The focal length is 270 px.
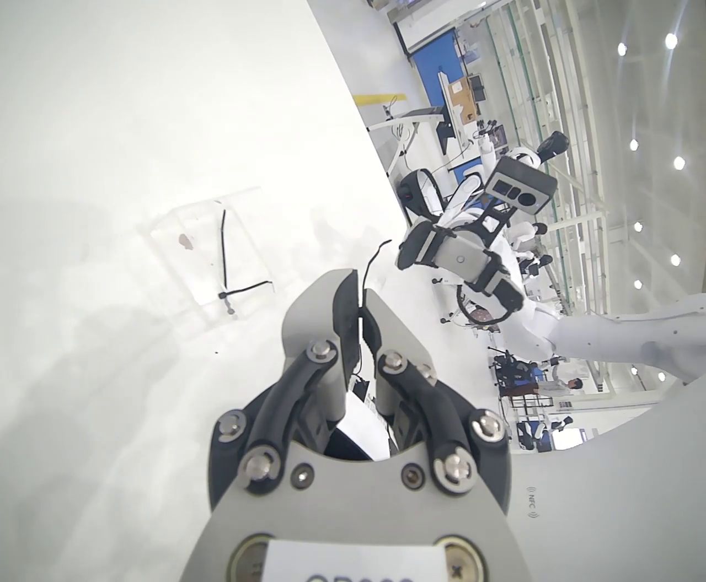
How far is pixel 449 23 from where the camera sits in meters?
4.19

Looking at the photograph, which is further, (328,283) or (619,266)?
(619,266)

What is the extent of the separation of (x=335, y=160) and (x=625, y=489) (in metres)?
0.63

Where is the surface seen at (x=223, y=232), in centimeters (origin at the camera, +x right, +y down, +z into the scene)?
(-13.2, -5.7, 25.3)

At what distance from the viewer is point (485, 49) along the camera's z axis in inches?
176.02

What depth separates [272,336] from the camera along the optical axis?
0.28 metres

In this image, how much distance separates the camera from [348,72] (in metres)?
2.50

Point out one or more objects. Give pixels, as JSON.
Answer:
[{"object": "thin black zip tie", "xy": [372, 261]}]

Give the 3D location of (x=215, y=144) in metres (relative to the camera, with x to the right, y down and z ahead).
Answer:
(-0.149, -0.153, 0.266)

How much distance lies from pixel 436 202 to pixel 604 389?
17.255 ft

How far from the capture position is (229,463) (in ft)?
0.21

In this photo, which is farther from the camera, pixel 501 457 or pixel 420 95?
pixel 420 95

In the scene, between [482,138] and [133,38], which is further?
[482,138]

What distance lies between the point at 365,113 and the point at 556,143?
1794 mm

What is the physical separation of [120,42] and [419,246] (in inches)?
13.06

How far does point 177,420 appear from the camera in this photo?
0.612 feet

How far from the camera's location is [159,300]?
19.4 centimetres

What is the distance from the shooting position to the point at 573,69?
405.4 cm
